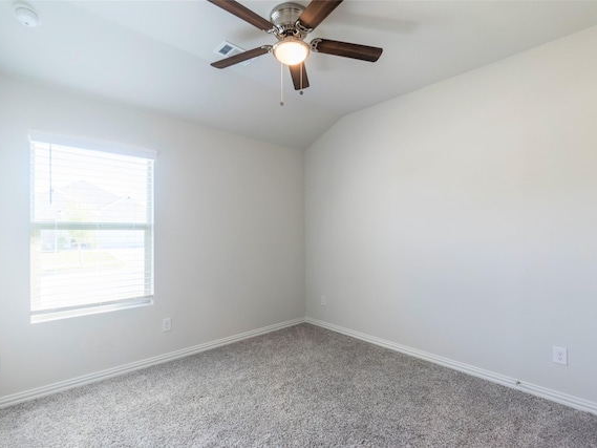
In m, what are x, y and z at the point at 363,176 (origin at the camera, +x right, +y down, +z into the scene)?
(0.71, -0.52, 3.42)

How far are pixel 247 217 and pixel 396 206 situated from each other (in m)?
1.63

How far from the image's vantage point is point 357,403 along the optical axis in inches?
86.0

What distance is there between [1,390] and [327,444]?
7.39 ft

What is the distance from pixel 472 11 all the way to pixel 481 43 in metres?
0.39

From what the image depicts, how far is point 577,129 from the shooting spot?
208cm

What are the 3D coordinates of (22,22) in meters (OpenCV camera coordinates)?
(-1.65, -1.20, 1.90)

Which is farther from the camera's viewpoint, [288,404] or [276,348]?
[276,348]

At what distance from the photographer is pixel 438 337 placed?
2.79m

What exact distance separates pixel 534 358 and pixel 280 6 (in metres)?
2.94

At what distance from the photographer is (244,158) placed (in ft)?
11.6

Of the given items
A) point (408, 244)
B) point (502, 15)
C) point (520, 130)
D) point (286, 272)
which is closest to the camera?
point (502, 15)

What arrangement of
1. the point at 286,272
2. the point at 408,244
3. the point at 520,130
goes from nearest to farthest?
the point at 520,130, the point at 408,244, the point at 286,272

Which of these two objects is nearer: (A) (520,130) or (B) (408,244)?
(A) (520,130)

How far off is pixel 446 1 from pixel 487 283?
202cm

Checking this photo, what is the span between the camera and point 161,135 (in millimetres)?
2925

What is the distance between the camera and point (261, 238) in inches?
146

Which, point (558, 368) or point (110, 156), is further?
point (110, 156)

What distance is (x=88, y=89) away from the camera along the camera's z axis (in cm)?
245

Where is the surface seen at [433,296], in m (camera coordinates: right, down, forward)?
(1.23, 0.66, 2.82)

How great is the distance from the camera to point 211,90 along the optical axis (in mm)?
2789

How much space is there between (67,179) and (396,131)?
290 centimetres

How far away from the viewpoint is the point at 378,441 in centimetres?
181
